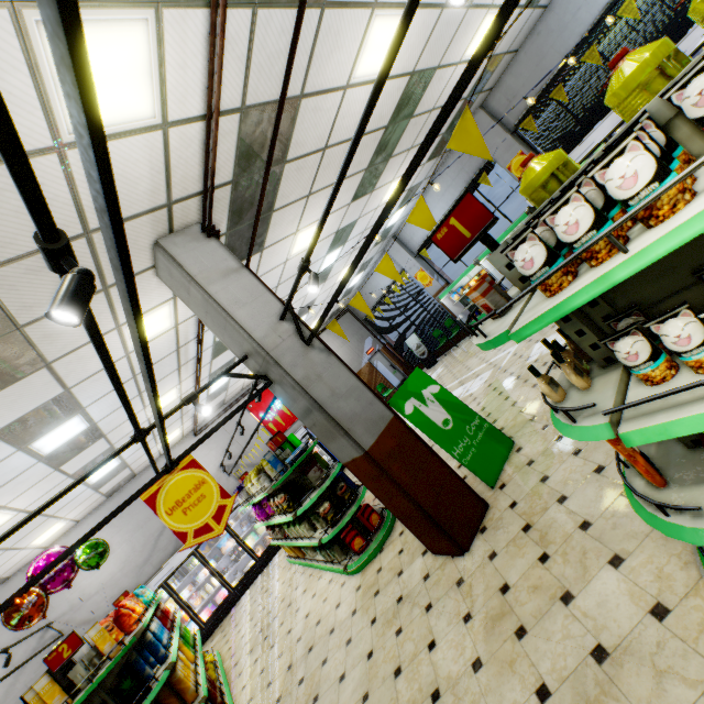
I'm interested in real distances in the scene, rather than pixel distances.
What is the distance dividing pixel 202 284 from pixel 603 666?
4618 mm

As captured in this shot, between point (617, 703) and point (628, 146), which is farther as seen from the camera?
point (617, 703)

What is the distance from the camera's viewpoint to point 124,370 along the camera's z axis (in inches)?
229

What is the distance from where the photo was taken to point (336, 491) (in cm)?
594

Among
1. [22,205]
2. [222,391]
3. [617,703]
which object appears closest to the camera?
[617,703]

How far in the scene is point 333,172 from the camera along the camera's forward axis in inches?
243

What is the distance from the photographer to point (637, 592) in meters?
2.25

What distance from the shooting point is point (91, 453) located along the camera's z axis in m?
7.38

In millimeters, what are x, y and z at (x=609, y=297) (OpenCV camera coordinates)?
(1232, -260, 1682)

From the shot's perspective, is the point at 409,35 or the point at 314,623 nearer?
the point at 409,35

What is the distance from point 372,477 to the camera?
163 inches

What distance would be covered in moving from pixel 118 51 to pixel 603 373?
372cm

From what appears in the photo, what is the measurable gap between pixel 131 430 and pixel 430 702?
786 centimetres

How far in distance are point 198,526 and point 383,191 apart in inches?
330

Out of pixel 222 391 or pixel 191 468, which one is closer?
pixel 191 468

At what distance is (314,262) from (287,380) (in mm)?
5651

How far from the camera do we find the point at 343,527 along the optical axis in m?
5.94

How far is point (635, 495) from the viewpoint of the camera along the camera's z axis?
1.88 metres

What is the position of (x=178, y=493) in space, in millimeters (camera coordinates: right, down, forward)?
(-1685, 1375, 3424)

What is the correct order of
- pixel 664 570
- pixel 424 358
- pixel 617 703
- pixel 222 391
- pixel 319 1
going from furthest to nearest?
pixel 424 358 → pixel 222 391 → pixel 319 1 → pixel 664 570 → pixel 617 703

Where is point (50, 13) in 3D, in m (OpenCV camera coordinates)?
(-0.42, -0.47, 0.49)

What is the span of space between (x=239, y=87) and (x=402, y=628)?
227 inches

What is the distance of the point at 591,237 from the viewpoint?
45.4 inches
